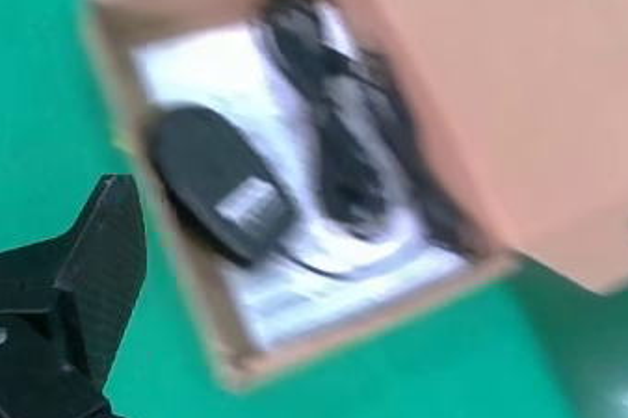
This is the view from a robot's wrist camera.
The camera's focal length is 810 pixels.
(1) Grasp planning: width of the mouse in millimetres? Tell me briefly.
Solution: About 60 mm, judging by the image.
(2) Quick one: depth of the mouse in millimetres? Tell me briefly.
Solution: Roughly 471 mm.
